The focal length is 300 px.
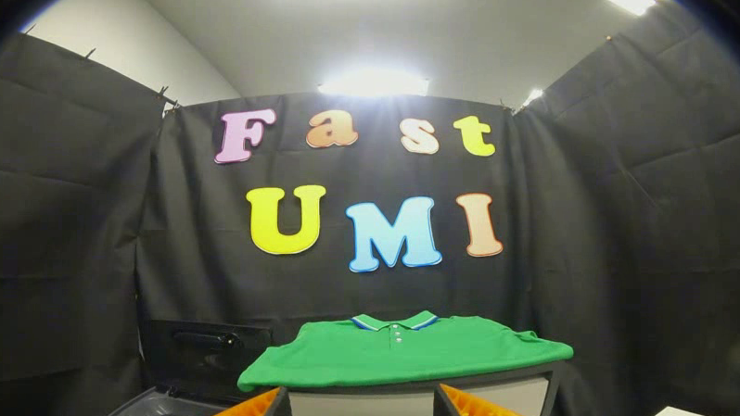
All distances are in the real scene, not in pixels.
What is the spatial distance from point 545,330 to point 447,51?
2607mm

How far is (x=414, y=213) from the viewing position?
120.1 cm

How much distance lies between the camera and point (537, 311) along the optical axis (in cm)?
100.1

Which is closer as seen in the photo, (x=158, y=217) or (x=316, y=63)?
(x=158, y=217)

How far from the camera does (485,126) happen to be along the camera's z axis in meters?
1.402

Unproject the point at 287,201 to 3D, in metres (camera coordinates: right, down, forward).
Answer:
(-0.338, -0.039, 1.233)

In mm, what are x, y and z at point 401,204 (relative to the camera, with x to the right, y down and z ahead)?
(124, -19, 1222)

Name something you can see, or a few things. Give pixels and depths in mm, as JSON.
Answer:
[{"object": "washing machine", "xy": [155, 414], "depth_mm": 400}, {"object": "green polo shirt", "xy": [405, 351], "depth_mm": 359}]

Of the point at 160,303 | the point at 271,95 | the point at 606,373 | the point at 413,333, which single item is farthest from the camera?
the point at 271,95

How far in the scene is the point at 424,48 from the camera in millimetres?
2349

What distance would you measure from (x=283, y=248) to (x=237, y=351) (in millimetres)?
642

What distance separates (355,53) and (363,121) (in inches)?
61.79

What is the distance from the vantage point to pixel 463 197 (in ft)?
4.024

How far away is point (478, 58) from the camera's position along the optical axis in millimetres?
2395

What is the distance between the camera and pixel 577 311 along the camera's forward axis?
0.829 metres

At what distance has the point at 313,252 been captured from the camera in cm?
116.5

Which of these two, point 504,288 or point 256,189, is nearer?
point 504,288

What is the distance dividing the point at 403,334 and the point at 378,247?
0.718m
